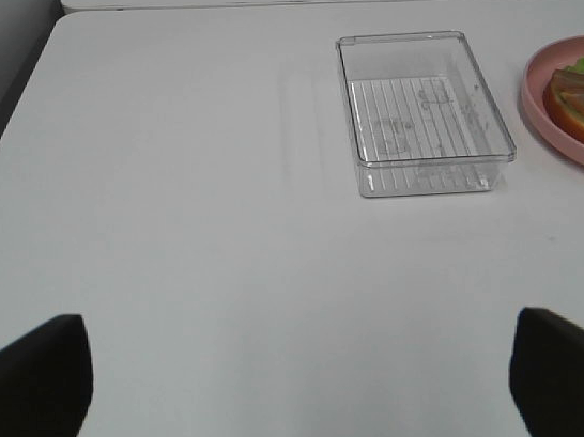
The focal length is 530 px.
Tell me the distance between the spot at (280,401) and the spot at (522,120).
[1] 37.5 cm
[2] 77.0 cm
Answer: 1
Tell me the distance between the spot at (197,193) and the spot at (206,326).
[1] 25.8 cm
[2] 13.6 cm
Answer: 2
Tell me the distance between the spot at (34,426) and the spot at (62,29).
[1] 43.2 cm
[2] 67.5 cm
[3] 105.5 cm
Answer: 2
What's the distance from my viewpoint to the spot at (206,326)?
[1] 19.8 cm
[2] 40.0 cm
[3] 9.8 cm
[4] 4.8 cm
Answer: 2
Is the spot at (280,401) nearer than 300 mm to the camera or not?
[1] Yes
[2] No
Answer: 2
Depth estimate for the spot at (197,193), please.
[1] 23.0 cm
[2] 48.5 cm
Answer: 2
